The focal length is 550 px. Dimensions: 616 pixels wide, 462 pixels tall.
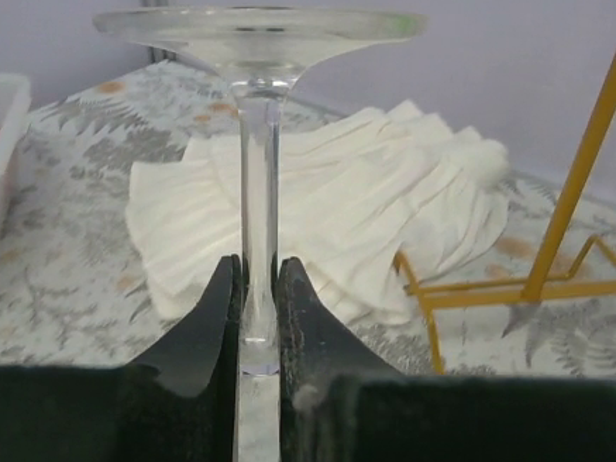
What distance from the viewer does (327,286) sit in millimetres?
408

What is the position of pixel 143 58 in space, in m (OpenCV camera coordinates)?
(-0.267, -0.280, 0.862)

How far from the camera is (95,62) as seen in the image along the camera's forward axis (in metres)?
0.79

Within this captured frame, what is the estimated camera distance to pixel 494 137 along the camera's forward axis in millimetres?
620

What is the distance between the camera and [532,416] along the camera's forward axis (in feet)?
0.11

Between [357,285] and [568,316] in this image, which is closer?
[357,285]

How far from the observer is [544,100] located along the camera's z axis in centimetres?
56.6

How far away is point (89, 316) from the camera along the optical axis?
41.4 centimetres

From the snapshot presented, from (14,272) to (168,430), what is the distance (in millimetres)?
468

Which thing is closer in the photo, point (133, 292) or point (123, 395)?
point (123, 395)

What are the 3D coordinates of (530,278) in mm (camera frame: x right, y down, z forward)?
(145, 30, 373)

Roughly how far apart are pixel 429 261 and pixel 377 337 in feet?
0.24

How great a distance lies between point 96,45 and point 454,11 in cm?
51.4

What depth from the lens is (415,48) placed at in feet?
2.04

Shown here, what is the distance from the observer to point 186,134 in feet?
2.13

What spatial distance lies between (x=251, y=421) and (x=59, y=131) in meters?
0.47

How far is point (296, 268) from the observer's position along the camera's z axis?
0.14m

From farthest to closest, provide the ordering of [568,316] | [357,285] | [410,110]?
[410,110], [568,316], [357,285]

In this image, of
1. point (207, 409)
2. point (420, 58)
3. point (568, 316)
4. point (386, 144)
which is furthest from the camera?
point (420, 58)

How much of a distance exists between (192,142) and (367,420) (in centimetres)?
59.3

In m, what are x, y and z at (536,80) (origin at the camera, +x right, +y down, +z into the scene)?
(0.228, -0.151, 0.560)

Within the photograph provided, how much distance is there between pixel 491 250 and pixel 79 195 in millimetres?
396

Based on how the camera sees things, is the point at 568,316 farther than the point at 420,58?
No
